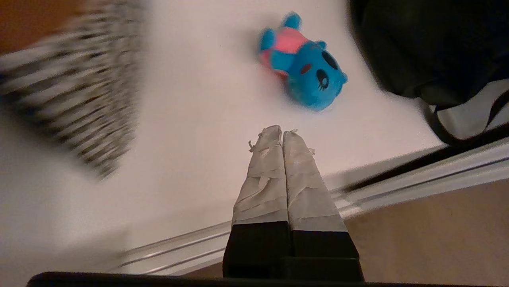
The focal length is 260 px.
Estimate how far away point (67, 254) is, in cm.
29.2
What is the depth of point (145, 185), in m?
0.34
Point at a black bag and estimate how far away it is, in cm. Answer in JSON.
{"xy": [434, 42], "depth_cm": 47.9}
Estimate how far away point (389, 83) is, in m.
0.52
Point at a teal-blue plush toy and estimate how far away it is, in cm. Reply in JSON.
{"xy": [296, 56], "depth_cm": 41.4}
